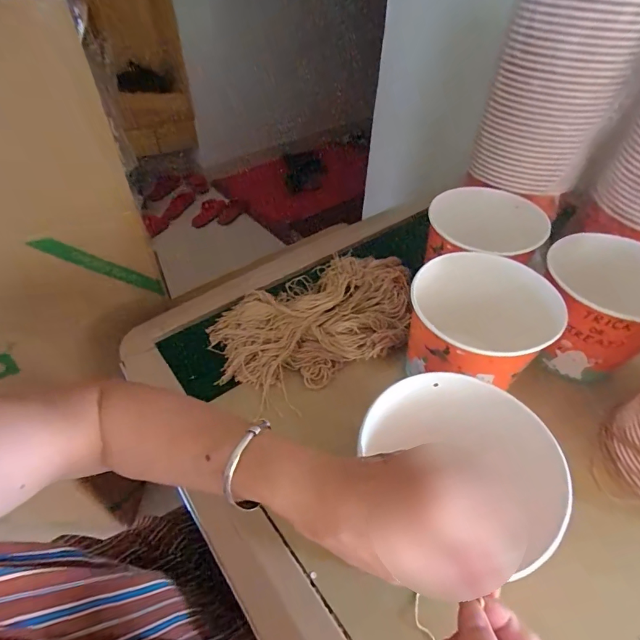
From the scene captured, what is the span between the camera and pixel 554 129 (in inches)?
21.67

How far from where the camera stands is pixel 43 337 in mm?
592

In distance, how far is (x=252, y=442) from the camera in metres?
0.27

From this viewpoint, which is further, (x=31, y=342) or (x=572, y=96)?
(x=31, y=342)

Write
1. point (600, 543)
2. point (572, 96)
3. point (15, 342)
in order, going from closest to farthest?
1. point (600, 543)
2. point (572, 96)
3. point (15, 342)

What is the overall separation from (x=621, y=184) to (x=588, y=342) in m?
0.23

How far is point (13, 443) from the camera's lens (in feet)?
0.85

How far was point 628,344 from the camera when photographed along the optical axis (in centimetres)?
45.8

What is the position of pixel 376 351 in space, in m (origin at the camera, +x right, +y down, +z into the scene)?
(0.075, 0.042, 0.529)

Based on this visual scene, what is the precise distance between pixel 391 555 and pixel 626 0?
593mm

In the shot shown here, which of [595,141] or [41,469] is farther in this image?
[595,141]

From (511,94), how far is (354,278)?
1.067 feet

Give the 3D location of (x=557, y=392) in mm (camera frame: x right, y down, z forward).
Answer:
(298, 92, 505)

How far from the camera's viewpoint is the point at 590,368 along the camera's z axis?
509 millimetres

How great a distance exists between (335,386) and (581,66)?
495 mm

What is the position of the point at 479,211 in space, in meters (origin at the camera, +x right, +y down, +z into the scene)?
(0.247, -0.167, 0.625)

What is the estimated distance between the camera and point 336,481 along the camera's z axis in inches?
9.24

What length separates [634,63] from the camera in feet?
1.58

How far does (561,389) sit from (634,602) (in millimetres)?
226

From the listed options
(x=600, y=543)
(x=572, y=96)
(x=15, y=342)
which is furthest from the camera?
(x=15, y=342)

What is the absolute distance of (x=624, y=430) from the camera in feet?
1.48

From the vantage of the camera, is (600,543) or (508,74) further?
(508,74)

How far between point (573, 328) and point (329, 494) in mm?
384
